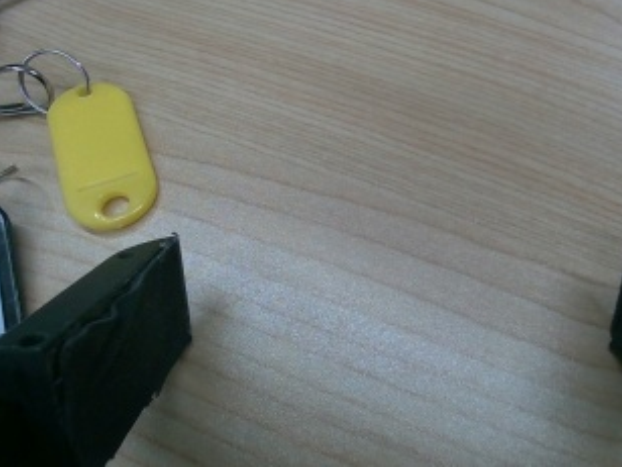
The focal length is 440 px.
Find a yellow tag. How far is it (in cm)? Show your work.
Pixel: (108, 178)
Edges: (60, 169), (143, 145)
Span in pixels = sqrt((143 - 60)^2 + (169 - 145)^2) = 86 px
Real span ≈ 2.1 cm
Depth = focal length * real span / span in pixels = 440 * 2.1 / 86 = 10.7 cm
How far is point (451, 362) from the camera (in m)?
0.094
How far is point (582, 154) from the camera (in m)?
0.119
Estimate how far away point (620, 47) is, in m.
0.137
